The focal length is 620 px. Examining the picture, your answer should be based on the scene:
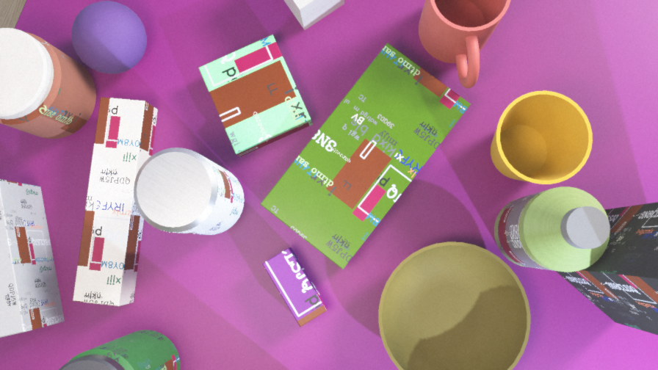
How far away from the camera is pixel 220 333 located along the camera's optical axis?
58.2cm

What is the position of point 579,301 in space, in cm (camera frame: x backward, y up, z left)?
(-57.1, -10.8, -23.1)

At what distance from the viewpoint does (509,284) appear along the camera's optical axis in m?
0.55

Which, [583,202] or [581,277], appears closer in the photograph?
[583,202]

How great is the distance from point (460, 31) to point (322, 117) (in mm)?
157

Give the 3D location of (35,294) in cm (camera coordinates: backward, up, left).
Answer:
(-54.8, -9.7, 26.0)

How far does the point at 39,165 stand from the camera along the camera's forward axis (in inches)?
23.84

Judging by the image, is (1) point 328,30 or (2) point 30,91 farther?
(1) point 328,30

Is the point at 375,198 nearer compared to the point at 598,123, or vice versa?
the point at 375,198

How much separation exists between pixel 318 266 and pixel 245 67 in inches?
7.85

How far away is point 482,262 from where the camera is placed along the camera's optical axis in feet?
1.83

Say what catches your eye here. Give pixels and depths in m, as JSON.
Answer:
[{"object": "can", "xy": [187, 193], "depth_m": 0.473}, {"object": "bowl", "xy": [454, 310], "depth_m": 0.571}, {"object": "cup", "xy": [541, 139], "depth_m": 0.583}, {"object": "box", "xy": [365, 155], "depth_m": 0.552}]

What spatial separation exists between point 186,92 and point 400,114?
0.698ft

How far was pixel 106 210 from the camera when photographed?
560mm

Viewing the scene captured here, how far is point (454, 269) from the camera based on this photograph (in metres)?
0.57

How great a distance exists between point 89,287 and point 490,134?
0.40 metres

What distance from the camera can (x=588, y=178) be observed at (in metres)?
0.58

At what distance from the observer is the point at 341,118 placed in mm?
556
